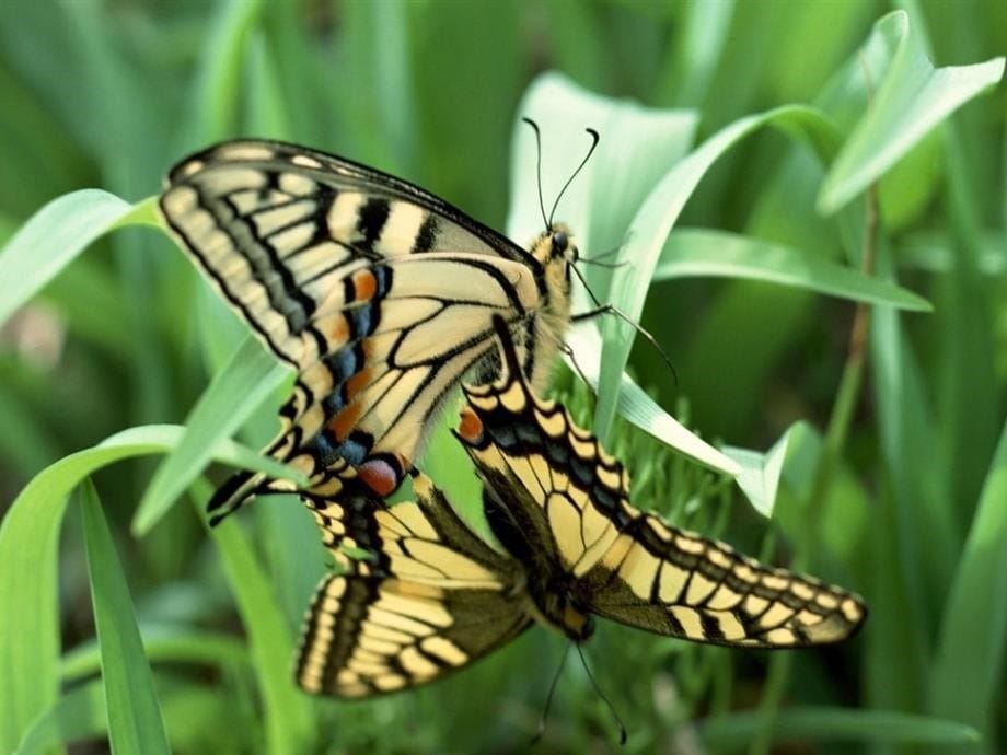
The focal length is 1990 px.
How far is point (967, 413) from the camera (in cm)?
30.8
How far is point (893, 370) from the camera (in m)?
0.289
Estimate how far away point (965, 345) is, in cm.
30.6
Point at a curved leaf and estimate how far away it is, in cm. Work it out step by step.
Pixel: (663, 223)
Edge pixels: (594, 430), (795, 105)
Size in the image = sqrt((795 - 594)^2 + (430 - 105)^2) = 382 px
Actual size ≈ 4.9 cm
Distance from the camera = focal length * actual size / size in the image = 1990 * 4.9 / 382 = 25.5 cm
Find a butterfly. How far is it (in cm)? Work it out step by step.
Pixel: (533, 562)
Edge pixels: (323, 580), (857, 597)
Size in the image = sqrt((857 - 323)^2 + (597 - 580)^2) = 534 px
Actual size ≈ 6.7 cm
Distance from the camera = focal length * actual size / size in the image = 1990 * 6.7 / 534 = 25.0 cm
